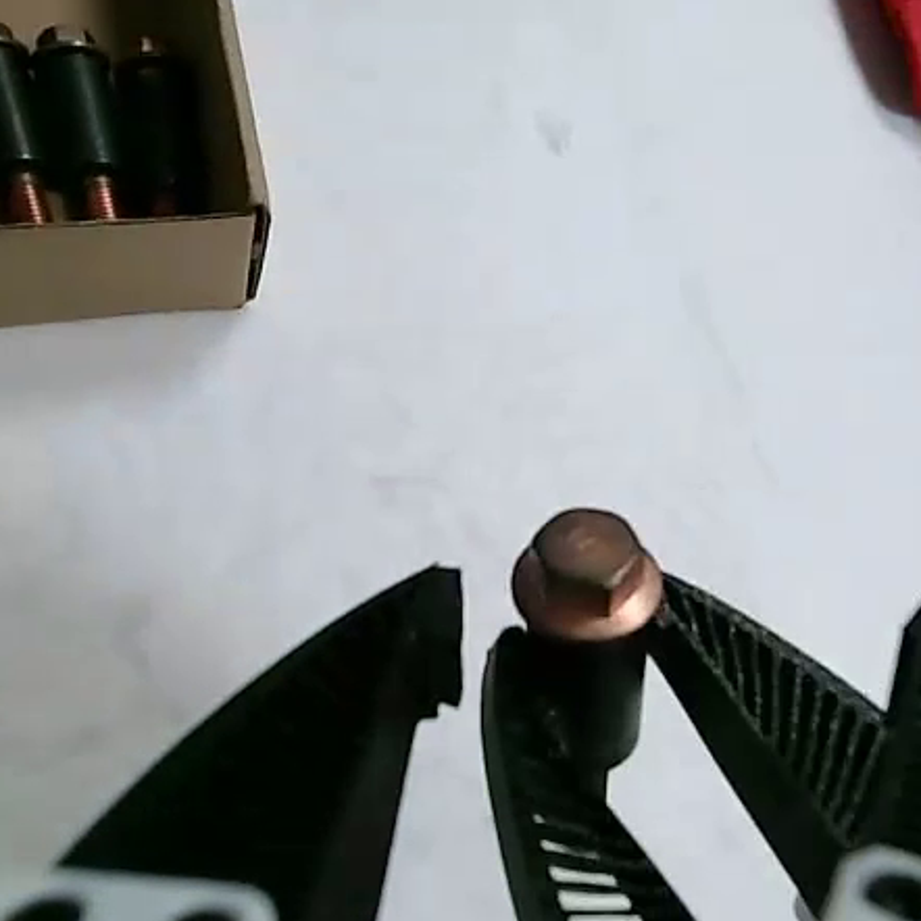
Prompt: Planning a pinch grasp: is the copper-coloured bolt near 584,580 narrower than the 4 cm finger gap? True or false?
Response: true

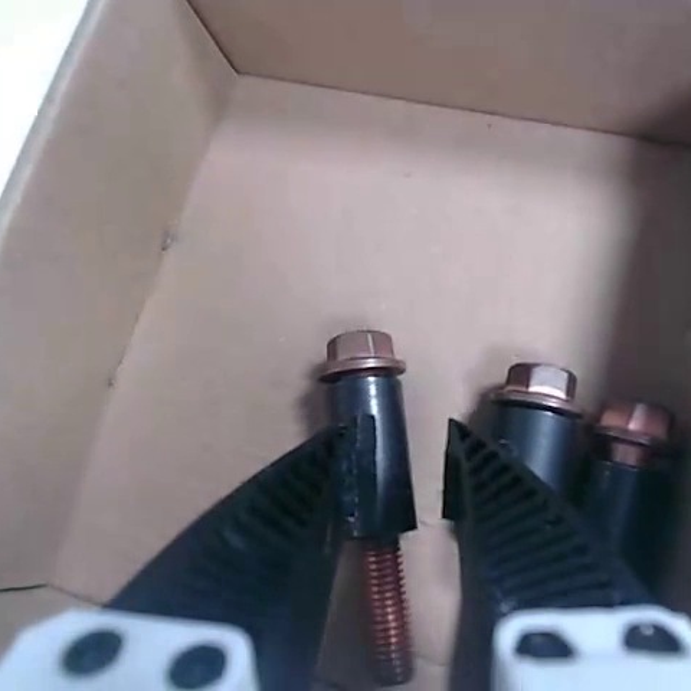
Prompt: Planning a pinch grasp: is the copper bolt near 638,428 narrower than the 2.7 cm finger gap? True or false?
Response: true

